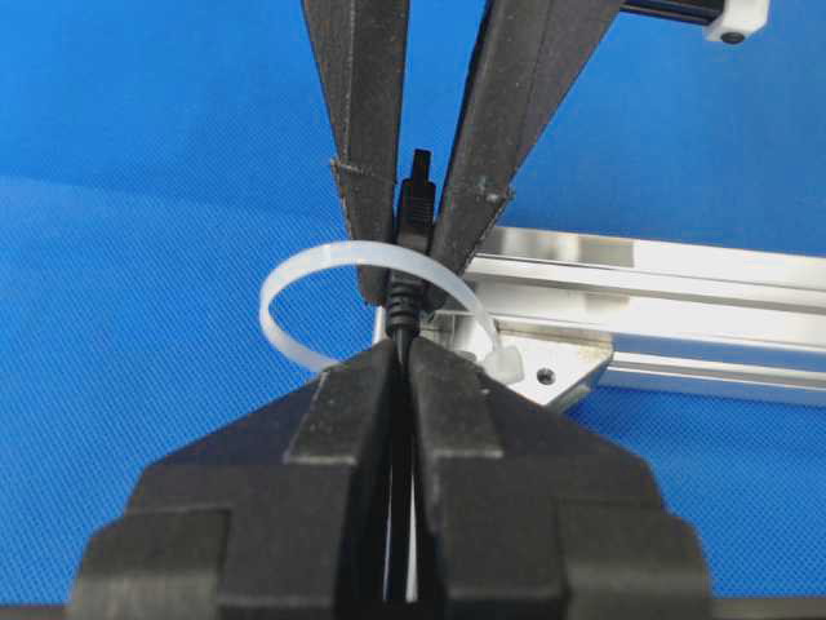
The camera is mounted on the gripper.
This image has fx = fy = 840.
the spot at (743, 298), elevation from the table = 2.9 centimeters
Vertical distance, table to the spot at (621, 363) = 1.5 centimeters
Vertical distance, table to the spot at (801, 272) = 3.1 centimeters
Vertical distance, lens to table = 19.5 centimeters
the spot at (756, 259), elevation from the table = 3.1 centimeters
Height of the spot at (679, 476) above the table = 0.0 centimeters
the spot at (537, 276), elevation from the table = 2.8 centimeters
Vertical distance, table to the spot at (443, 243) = 7.9 centimeters
